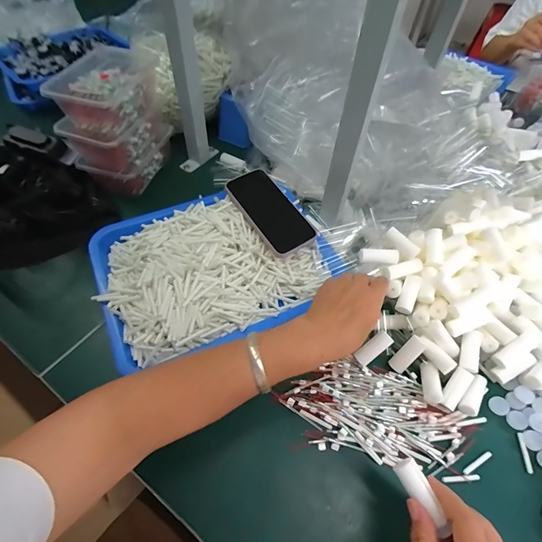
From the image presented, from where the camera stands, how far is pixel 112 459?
0.861 ft

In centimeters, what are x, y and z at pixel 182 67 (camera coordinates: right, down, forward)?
(-13.6, -31.0, 49.1)

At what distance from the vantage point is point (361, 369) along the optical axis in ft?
1.33

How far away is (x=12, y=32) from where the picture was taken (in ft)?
2.20

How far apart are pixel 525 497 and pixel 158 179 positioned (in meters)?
0.68

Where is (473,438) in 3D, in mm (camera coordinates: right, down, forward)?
(232, 192, 368)

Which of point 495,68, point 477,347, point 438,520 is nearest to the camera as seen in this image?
point 438,520

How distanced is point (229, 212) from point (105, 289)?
20.3 centimetres

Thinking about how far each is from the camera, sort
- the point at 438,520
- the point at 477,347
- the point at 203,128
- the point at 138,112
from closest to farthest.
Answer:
the point at 438,520, the point at 477,347, the point at 138,112, the point at 203,128

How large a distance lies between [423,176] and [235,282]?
1.208ft

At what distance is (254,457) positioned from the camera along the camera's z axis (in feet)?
1.17

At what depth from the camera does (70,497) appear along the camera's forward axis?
241 millimetres

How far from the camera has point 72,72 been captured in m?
0.47

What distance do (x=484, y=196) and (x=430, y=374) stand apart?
298mm

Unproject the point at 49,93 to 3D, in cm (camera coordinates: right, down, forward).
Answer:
(-29.3, -23.4, 42.5)

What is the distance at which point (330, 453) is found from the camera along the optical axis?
0.36m

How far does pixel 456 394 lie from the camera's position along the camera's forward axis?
380 mm

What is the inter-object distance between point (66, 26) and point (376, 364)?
950mm

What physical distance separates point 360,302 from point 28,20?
0.90 meters

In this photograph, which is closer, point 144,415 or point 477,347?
point 144,415

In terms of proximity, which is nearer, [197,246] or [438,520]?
[438,520]

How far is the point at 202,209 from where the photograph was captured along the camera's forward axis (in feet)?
1.63

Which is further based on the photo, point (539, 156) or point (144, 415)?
point (539, 156)
